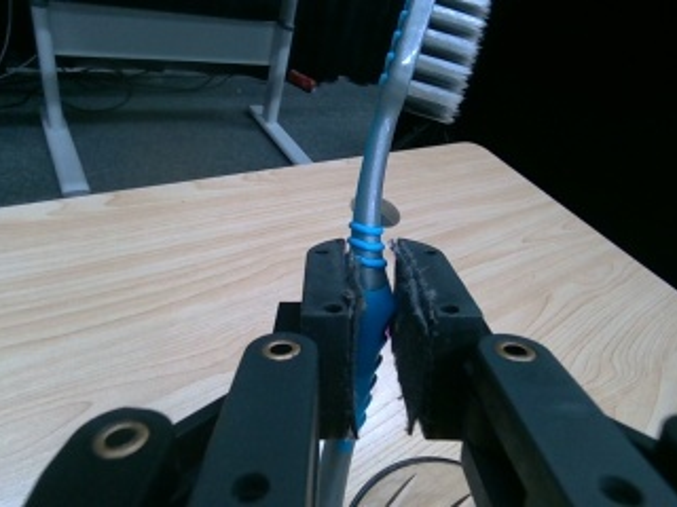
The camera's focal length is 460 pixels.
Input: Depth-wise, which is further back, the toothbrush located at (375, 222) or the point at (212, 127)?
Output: point at (212, 127)
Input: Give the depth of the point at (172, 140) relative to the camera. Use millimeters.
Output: 1642
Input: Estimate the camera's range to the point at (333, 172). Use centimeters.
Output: 46.8
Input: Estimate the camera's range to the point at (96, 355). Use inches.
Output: 10.0
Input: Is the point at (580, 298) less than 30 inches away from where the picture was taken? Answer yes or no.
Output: Yes.
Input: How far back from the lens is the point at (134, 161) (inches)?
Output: 58.6
